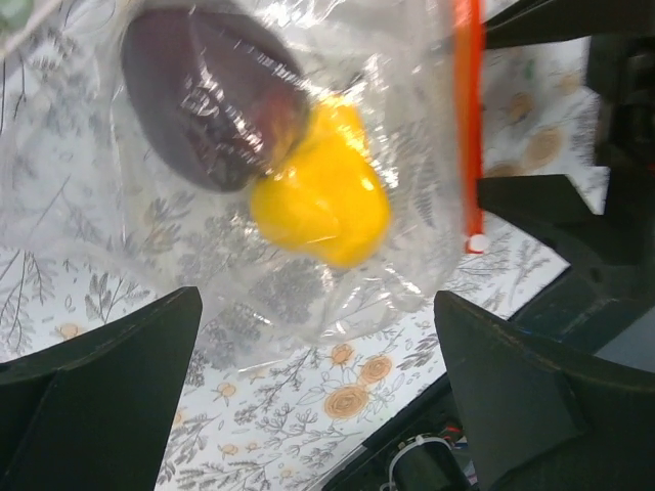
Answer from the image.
**Say which is more distant from the camera: pixel 574,172 or pixel 638,282.**
Comparing how far pixel 574,172 and pixel 638,282 are from the camera, the farther is pixel 574,172.

**Give me the depth of pixel 292,452.**
The camera depth at pixel 292,452 is 0.361 m.

**In this picture, how far from the camera is pixel 548,471?**
In this image, the depth of pixel 548,471 is roughly 0.076 m.

**How far away from the viewer does pixel 151,183 sit?**
In this image, the depth of pixel 151,183 is roughly 0.229 m.

**Let me know the depth of pixel 444,441.**
Pixel 444,441 lies at roughly 0.387 m from the camera.

**How far is pixel 367,238 from where the picture was taken?**
From the lens, pixel 367,238 is about 0.204 m away.

